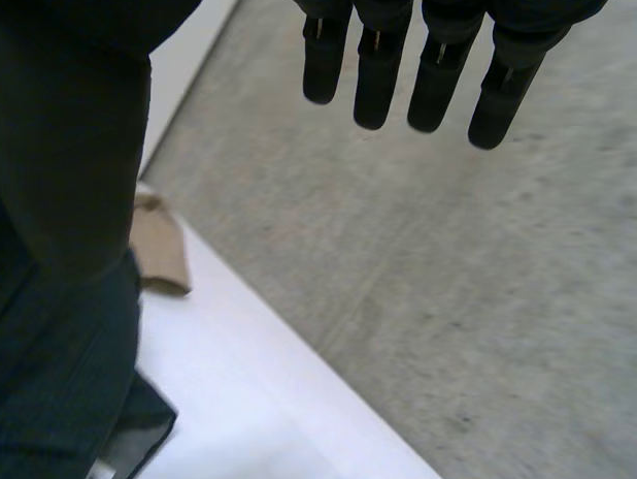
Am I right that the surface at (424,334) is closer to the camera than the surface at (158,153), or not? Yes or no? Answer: yes
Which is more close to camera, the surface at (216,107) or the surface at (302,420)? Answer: the surface at (302,420)
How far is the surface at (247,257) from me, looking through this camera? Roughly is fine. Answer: 72 cm
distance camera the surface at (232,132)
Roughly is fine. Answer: 78 cm
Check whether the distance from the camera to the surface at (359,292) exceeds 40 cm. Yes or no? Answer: yes
